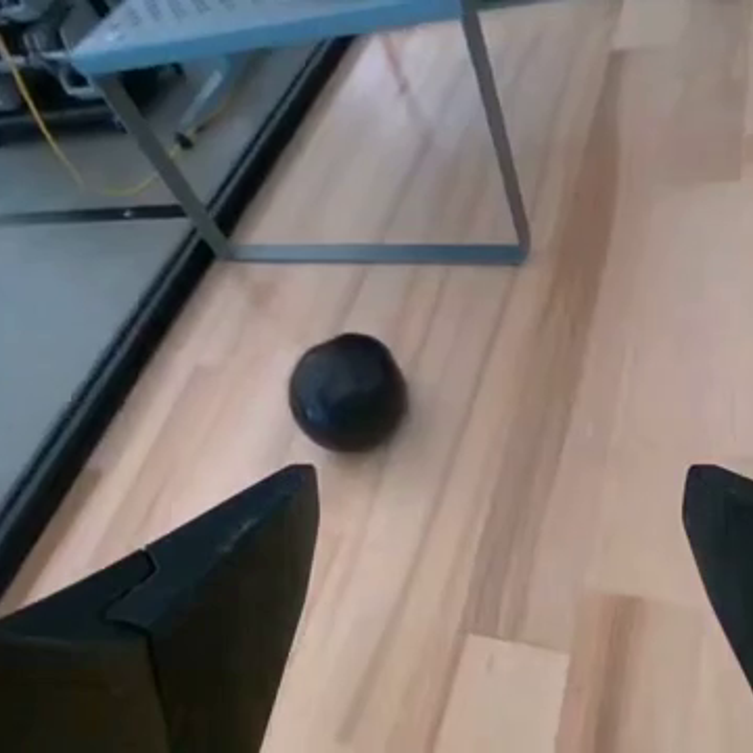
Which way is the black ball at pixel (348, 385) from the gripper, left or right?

Left.

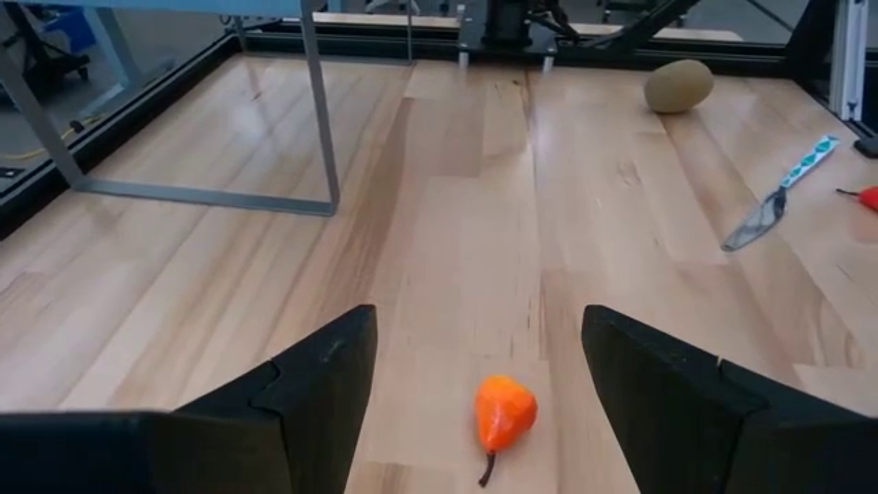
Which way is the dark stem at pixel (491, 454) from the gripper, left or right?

Right.

